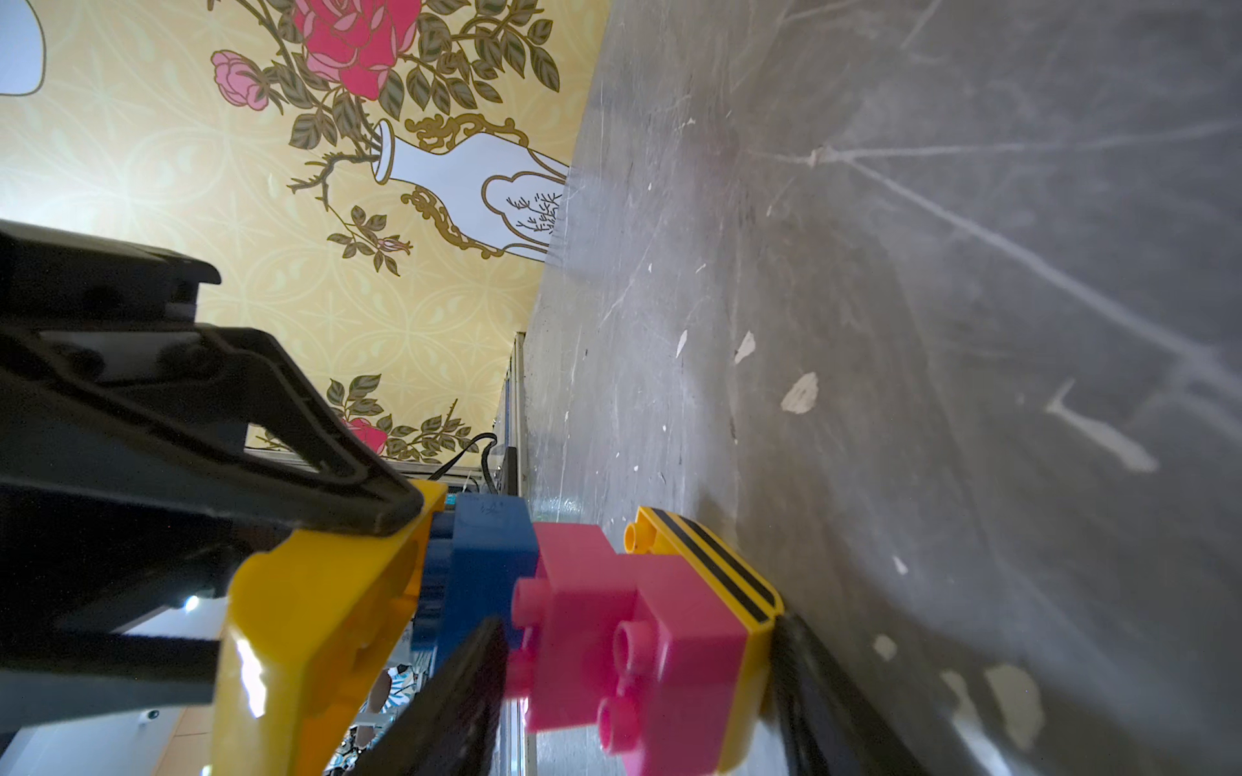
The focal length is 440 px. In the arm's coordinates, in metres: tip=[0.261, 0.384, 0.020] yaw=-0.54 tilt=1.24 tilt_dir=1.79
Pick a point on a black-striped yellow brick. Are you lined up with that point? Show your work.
Black-striped yellow brick: at (712, 565)
Where the gripper would land if lowered vertically: (638, 639)
Offset right in the picture ≈ -0.007 m (measured parallel to the ground, though from here the point appears right of the landing spot)
Offset up in the picture ≈ 0.013 m
Picture right, in the arm's axes = (cos(yaw), sin(yaw)) = (cos(-0.54), sin(-0.54)) = (0.858, -0.514)
Picture up, in the arm's axes = (-sin(yaw), cos(yaw)) = (0.514, 0.858)
Move = offset right × picture right + offset up × picture up = -0.007 × (0.858, -0.514) + 0.013 × (0.514, 0.858) = (0.001, 0.015) m
Target = tip + move = (0.261, 0.384) + (0.001, 0.015) = (0.262, 0.399) m
Length of the move = √(0.001² + 0.015²) = 0.015 m
Lined up (within 0.02 m)? 0.015 < 0.02, so yes
